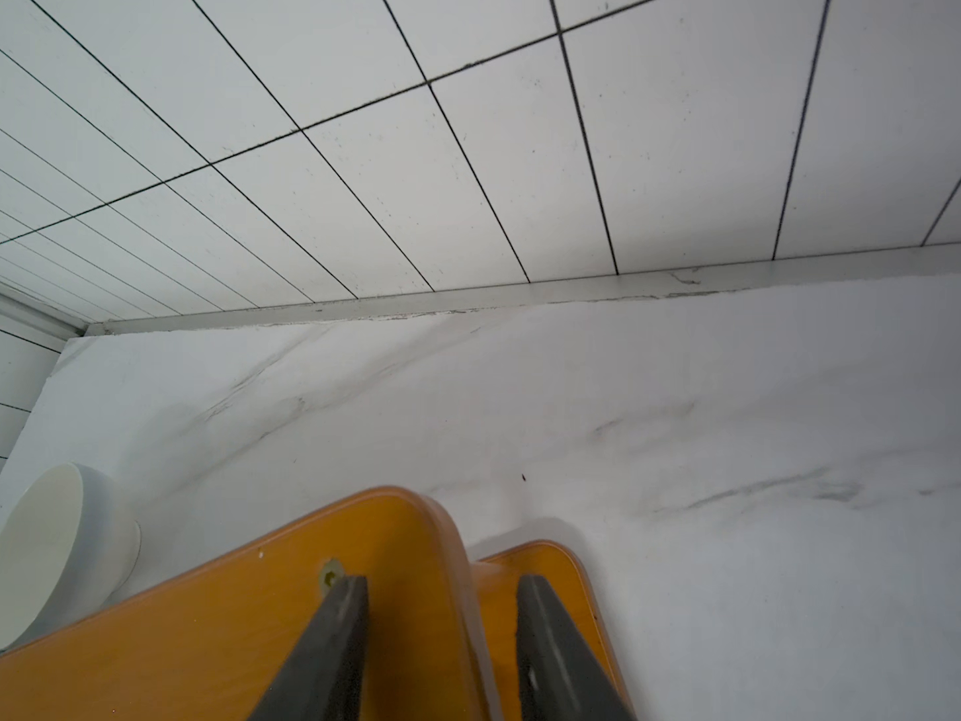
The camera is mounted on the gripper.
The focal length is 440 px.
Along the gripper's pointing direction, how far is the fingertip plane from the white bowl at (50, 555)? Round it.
approximately 17 centimeters

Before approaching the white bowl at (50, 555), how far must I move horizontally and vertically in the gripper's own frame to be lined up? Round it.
30 centimeters to the left; 19 centimeters down

